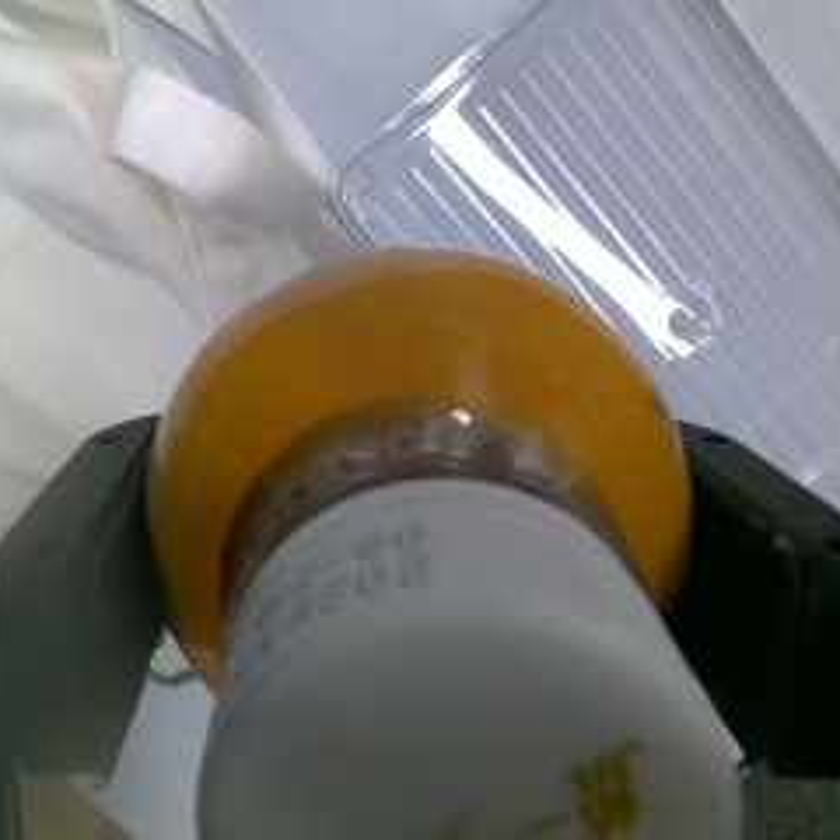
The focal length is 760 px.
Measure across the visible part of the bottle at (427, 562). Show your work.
Physical span ≈ 5.8 cm
Opposite edges: (168, 605), (686, 521)
Span in the image = √((686 − 168)² + (605 − 521)²) = 525 px
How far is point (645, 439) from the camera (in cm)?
8.0
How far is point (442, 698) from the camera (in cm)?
5.1
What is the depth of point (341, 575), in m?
0.057
